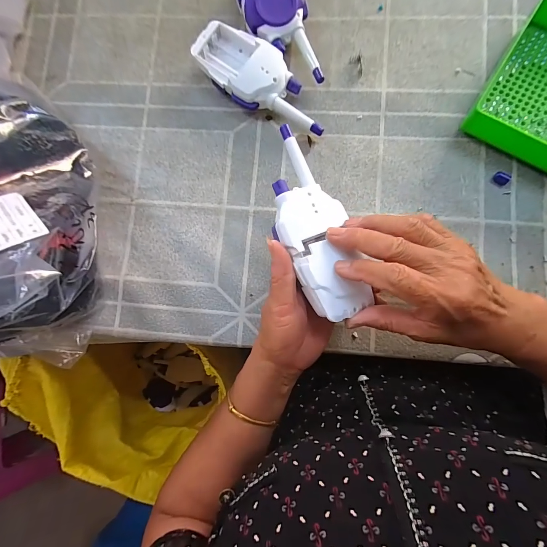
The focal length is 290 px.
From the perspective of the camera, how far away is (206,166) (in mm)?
323

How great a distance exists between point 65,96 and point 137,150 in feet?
0.349

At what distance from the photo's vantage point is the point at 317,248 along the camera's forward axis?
22.9 centimetres

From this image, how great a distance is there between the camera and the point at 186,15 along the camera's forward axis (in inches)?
13.17

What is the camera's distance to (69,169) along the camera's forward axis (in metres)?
0.274

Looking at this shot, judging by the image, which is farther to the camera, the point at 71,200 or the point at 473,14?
the point at 473,14

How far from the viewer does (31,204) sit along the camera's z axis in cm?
22.6

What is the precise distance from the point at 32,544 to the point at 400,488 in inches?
57.31

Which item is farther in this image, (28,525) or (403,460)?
(28,525)

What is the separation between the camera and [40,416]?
0.390 meters

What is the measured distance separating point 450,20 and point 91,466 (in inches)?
28.42

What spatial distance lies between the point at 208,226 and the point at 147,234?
70mm

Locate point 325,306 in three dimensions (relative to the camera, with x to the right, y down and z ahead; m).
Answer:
(0.041, 0.026, 0.228)

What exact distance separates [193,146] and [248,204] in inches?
3.67

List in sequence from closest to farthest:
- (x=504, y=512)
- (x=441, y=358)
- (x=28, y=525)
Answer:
1. (x=504, y=512)
2. (x=441, y=358)
3. (x=28, y=525)

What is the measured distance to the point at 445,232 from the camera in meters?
0.216

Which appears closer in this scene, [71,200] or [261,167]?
[71,200]

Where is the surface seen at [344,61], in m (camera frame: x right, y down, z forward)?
(0.079, -0.236, 0.321)

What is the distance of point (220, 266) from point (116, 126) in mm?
205

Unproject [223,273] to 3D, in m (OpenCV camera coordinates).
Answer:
(-0.055, 0.000, 0.309)

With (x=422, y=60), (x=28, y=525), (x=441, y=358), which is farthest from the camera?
(x=28, y=525)

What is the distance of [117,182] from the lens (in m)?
0.326

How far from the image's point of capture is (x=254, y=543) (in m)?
0.171
